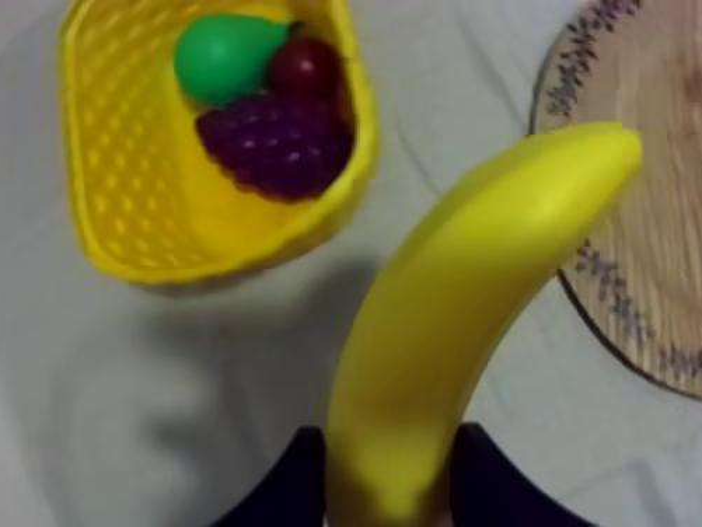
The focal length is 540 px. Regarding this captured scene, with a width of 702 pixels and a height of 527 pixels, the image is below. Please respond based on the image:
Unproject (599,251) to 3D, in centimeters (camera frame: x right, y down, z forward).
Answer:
(15.9, -0.8, 32.3)

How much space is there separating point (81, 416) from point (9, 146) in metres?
0.264

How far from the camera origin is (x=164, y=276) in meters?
0.281

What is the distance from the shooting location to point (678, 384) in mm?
306

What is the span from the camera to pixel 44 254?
424mm

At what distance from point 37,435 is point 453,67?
0.472m

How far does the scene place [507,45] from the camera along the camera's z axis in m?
0.351

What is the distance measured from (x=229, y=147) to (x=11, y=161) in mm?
269

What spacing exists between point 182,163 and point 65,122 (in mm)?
101

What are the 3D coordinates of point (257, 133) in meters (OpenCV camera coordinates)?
(-0.058, -0.080, 0.325)

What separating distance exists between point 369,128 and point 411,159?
10.3cm

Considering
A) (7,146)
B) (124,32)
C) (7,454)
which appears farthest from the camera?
(7,146)

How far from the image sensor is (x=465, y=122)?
35.6 cm

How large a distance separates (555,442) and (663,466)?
0.277 ft

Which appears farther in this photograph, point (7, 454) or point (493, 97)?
point (7, 454)

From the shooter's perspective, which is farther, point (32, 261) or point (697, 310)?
point (32, 261)

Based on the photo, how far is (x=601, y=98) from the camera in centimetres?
32.8

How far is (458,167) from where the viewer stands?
35.6 cm

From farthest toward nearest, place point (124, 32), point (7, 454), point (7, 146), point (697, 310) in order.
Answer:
point (7, 146) > point (7, 454) > point (124, 32) > point (697, 310)

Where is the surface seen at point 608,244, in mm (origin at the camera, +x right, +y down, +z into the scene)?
(166, -13, 323)

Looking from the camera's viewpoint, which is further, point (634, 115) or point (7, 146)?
point (7, 146)

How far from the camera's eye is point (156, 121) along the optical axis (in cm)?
37.2

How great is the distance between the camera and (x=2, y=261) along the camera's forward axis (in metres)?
0.435
